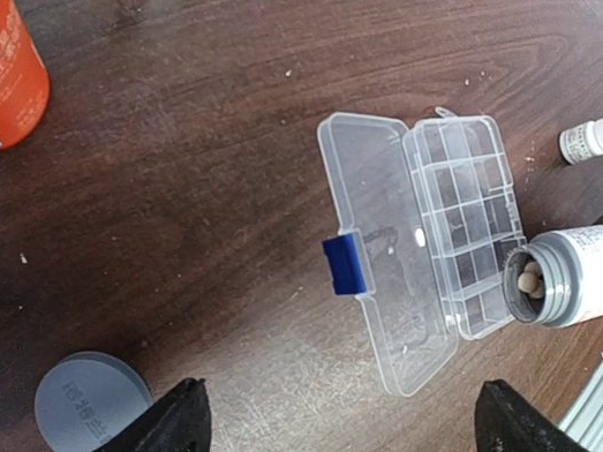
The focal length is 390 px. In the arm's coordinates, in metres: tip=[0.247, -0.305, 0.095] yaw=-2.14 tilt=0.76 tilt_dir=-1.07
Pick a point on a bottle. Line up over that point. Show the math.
Bottle: at (587, 268)
Spot straight below the gripper: (267, 356)
Gap right in the image ≈ 0.136 m
Gap up in the image ≈ 0.037 m
Image right, in the arm's axes = (cos(yaw), sin(yaw)) = (cos(-2.14), sin(-2.14)) = (-0.539, -0.842)
Image up, in the arm's axes = (-sin(yaw), cos(yaw)) = (0.842, -0.539)
Move = gap right * image right + gap up * image up = 0.136 * (-0.539, -0.842) + 0.037 * (0.842, -0.539) = (-0.042, -0.134) m
New position = tip + move = (0.247, -0.305) + (-0.042, -0.134) = (0.205, -0.439) m
Distance to move = sqrt((-0.042)^2 + (-0.134)^2) = 0.140 m
Already lined up (within 0.02 m)? 0.140 >= 0.02, so no
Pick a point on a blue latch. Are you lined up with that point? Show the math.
Blue latch: at (341, 250)
Spot straight below the gripper: (267, 356)
Gap right in the image ≈ 0.021 m
Gap up in the image ≈ 0.048 m
Image right, in the arm's axes = (cos(yaw), sin(yaw)) = (cos(-2.14), sin(-2.14)) = (-0.539, -0.842)
Image up, in the arm's axes = (-sin(yaw), cos(yaw)) = (0.842, -0.539)
Move = gap right * image right + gap up * image up = 0.021 * (-0.539, -0.842) + 0.048 * (0.842, -0.539) = (0.029, -0.044) m
New position = tip + move = (0.247, -0.305) + (0.029, -0.044) = (0.276, -0.349) m
Distance to move = sqrt(0.029^2 + (-0.044)^2) = 0.053 m
Lined up (within 0.02 m)? 0.053 >= 0.02, so no
